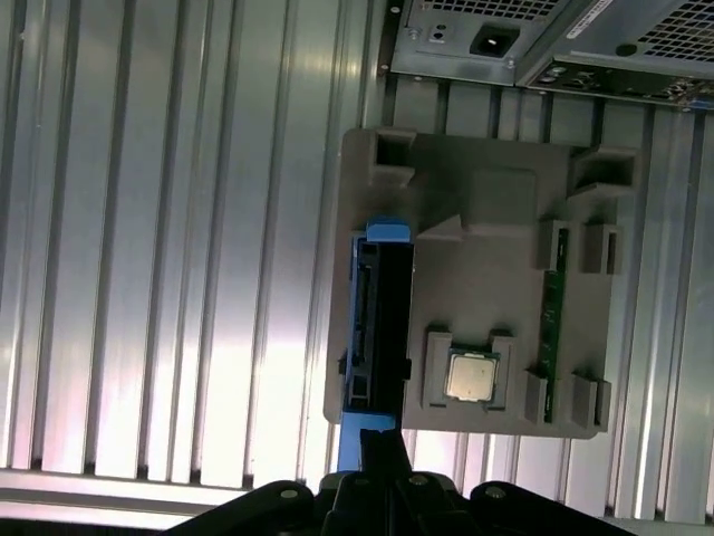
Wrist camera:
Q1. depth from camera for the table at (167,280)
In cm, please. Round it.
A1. It's 33 cm away.

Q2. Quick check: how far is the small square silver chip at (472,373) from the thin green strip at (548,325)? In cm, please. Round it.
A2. ~6 cm

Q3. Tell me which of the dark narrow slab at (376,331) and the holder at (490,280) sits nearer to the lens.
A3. The dark narrow slab is closer.

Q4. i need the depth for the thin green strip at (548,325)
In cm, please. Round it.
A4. Its depth is about 31 cm.

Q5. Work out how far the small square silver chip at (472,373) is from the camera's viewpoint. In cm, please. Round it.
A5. The small square silver chip at (472,373) sits about 31 cm away.

